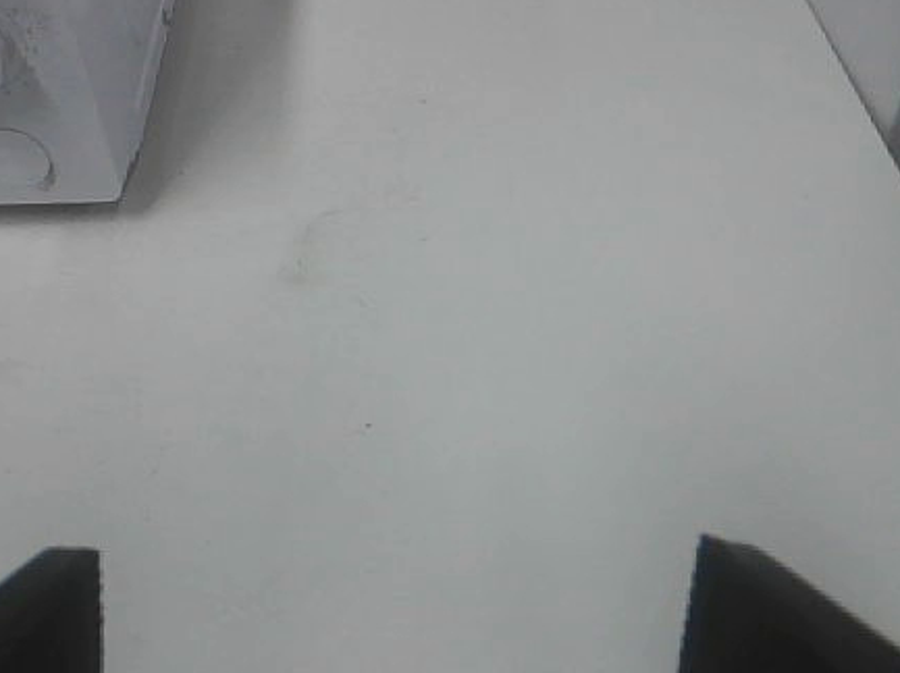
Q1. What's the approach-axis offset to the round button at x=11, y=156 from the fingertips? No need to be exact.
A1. approximately 40 centimeters

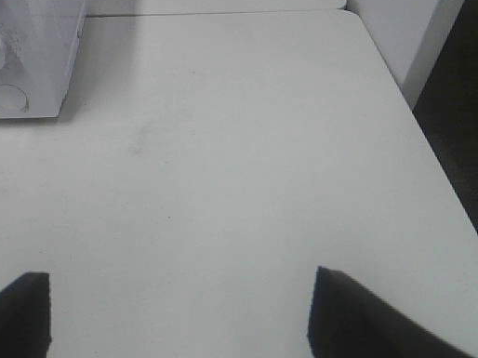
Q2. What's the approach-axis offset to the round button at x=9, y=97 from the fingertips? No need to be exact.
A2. approximately 40 centimeters

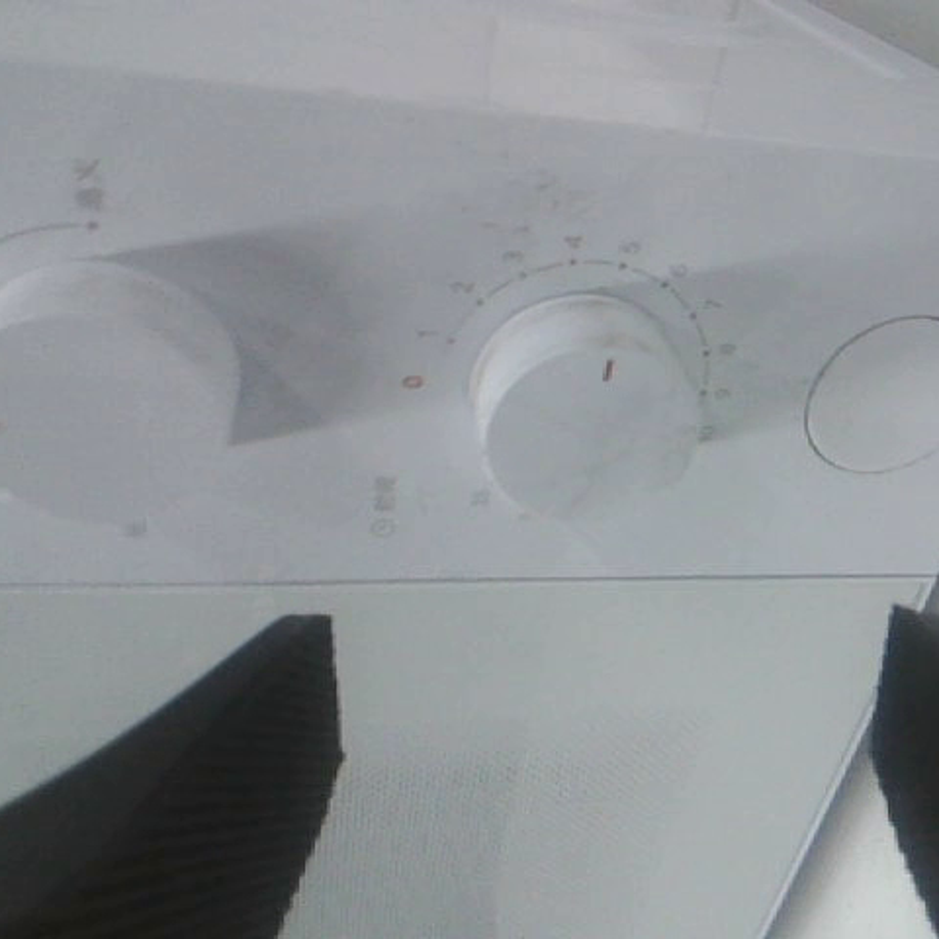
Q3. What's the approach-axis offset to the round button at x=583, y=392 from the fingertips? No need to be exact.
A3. approximately 5 centimeters

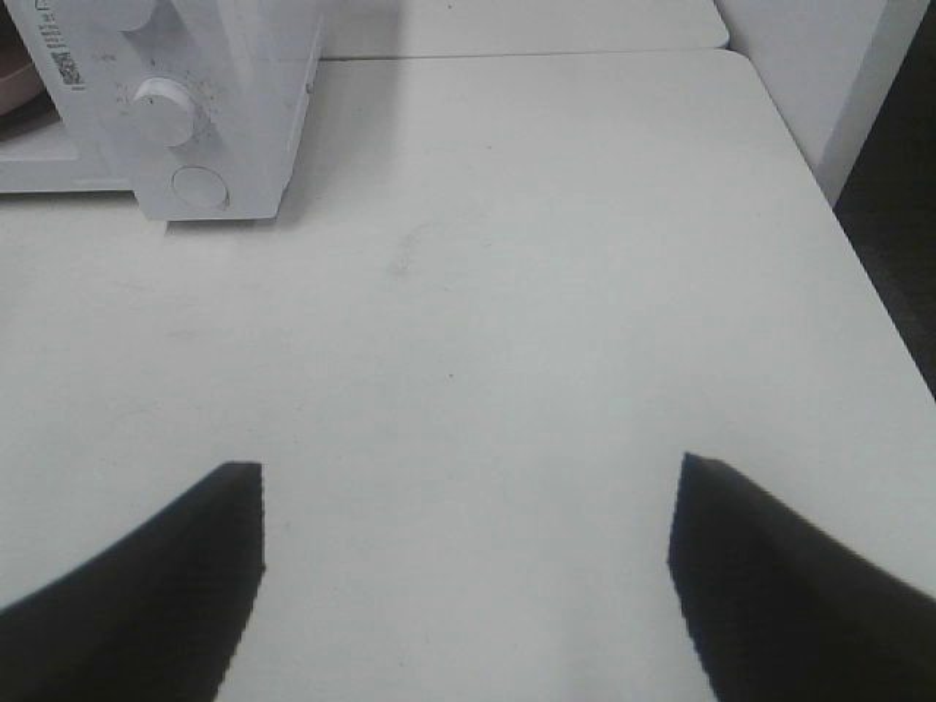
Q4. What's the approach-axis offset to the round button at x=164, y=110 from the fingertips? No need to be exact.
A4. approximately 35 centimeters

